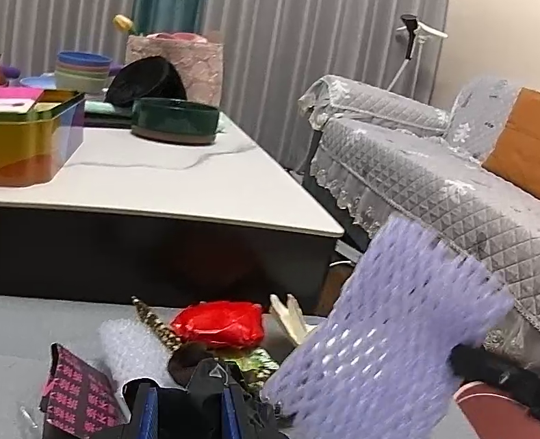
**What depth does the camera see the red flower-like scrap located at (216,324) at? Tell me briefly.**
That's 13.3 in.

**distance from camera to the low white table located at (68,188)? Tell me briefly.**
Estimated at 14.8 in.

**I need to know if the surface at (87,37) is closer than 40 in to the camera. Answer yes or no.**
no

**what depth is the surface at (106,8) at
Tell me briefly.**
72.1 in.

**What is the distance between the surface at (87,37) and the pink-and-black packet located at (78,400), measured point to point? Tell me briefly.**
The distance is about 82.3 in.

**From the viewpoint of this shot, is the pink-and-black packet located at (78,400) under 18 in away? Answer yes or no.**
yes

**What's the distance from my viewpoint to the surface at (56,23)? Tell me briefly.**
The camera is 70.2 in from the surface at (56,23).

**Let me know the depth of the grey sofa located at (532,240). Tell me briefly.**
That's 28.9 in.

